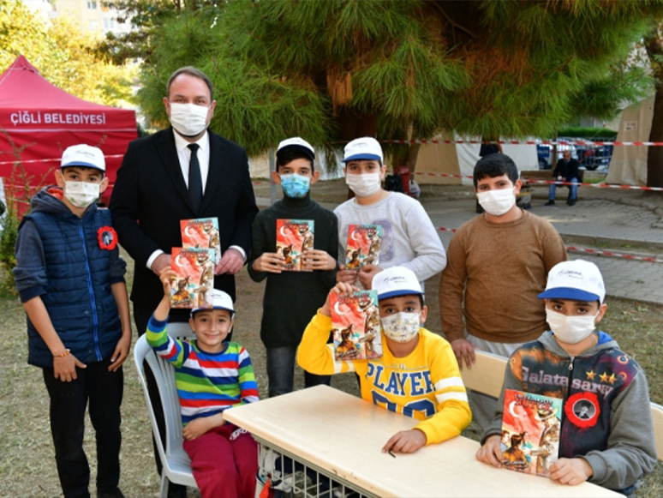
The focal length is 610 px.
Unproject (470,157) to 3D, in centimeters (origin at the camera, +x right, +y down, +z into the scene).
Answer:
(474, -312, 2069)

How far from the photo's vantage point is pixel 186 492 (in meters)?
3.46

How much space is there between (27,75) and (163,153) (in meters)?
11.2

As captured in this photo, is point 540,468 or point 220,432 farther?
point 220,432

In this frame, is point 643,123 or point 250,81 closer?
point 250,81

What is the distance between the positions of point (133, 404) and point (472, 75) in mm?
4263

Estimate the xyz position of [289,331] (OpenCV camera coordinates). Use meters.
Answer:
(-0.23, 0.44, 3.26)

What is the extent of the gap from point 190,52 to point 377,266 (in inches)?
179

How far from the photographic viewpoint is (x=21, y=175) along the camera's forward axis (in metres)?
8.77

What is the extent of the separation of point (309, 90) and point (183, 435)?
3760mm

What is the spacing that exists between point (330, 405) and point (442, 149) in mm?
19141

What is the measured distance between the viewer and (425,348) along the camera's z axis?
264 centimetres

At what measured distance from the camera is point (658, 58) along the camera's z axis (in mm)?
12789

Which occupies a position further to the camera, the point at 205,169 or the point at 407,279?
the point at 205,169

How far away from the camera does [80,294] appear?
303cm

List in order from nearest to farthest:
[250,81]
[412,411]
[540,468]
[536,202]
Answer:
[540,468] → [412,411] → [250,81] → [536,202]

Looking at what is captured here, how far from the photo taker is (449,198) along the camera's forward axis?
58.4ft

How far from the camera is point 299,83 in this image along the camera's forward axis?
583 centimetres

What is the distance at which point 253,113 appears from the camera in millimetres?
5543

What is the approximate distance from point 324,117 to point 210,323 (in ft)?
11.3

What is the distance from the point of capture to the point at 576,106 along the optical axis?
1384 cm

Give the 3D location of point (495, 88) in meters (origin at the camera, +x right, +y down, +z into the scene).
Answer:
(1.58, -1.54, 5.84)

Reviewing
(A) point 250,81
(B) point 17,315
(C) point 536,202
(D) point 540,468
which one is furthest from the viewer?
(C) point 536,202
